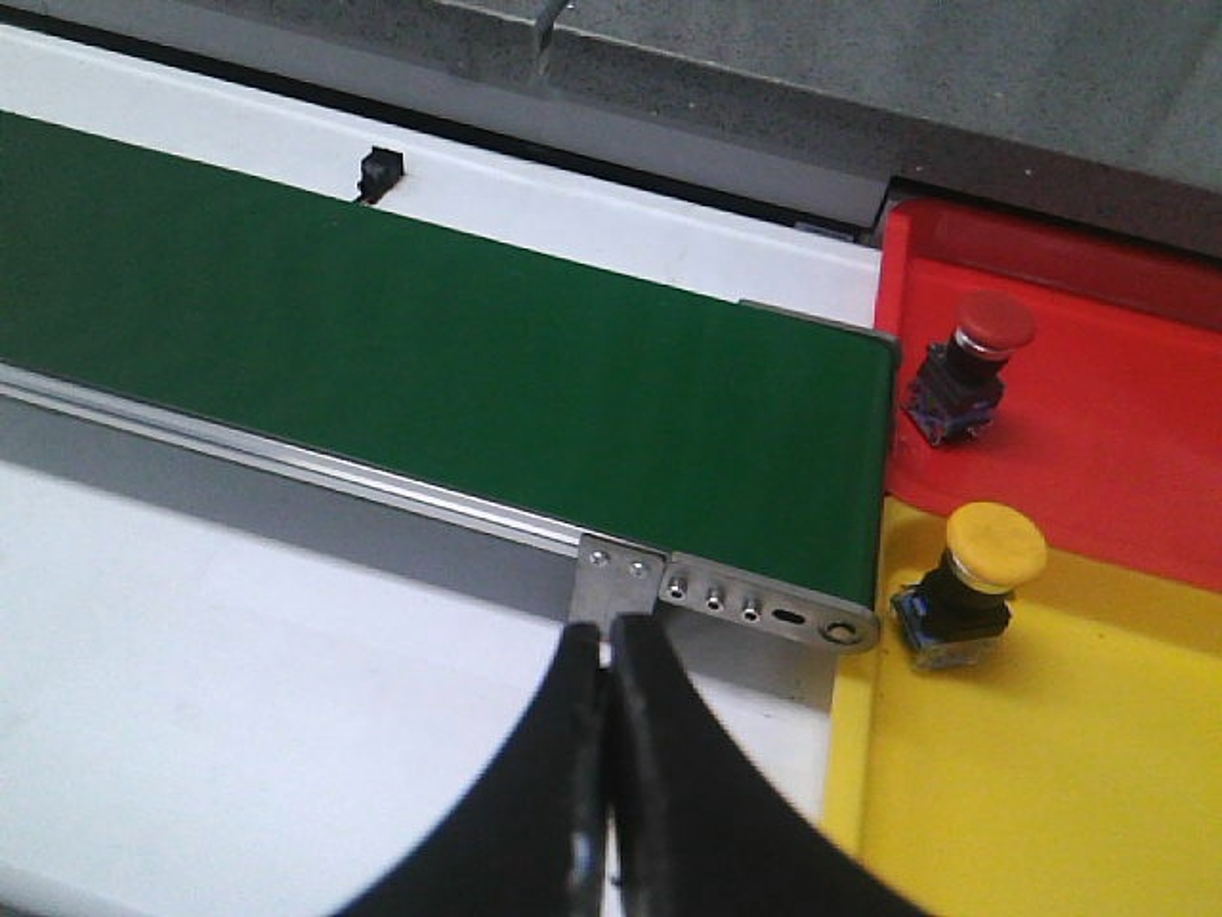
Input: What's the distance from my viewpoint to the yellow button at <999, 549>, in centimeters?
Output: The depth is 35.2 cm.
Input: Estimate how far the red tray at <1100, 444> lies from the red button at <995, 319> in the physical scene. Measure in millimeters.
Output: Approximately 116 mm.
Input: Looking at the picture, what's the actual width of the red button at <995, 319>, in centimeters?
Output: Best guess: 3.6 cm.
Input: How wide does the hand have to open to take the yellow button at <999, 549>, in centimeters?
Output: Around 3.5 cm, I'd say.
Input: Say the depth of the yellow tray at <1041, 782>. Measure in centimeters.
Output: I'd estimate 37.3 cm.
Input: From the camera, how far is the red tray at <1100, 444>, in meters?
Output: The depth is 0.501 m.
